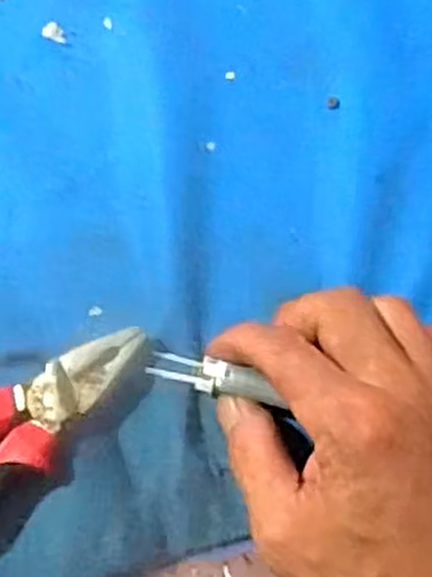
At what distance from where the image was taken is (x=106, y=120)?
0.413 m

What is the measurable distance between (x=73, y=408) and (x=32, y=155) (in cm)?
13.1

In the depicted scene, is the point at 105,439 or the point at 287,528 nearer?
the point at 287,528

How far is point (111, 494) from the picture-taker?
0.352m

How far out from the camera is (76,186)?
403 mm

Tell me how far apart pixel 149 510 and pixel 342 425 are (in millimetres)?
95

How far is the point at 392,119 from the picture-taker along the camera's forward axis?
0.416 metres

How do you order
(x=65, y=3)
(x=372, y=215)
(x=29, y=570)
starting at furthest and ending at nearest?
(x=65, y=3), (x=372, y=215), (x=29, y=570)

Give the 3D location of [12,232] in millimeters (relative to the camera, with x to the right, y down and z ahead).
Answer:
(-96, -26, 396)

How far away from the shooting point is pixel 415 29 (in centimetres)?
43.5

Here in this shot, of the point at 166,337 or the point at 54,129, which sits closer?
the point at 166,337

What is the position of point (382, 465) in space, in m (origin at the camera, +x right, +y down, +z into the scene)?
(0.058, 0.062, 0.297)

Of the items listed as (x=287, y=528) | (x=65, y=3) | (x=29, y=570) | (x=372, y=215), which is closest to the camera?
(x=287, y=528)

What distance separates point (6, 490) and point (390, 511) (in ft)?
0.512

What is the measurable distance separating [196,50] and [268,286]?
0.132 m

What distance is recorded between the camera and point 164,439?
0.355 metres

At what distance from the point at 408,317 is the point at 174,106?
0.517 ft

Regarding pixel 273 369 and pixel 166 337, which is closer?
pixel 273 369

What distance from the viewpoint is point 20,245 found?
1.291 ft

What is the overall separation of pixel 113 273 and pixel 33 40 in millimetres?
138

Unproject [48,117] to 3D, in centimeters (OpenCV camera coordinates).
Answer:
(-8.3, -8.5, 41.8)

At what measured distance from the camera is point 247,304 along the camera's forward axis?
1.243 feet

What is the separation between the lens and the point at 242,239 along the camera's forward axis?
39.2cm
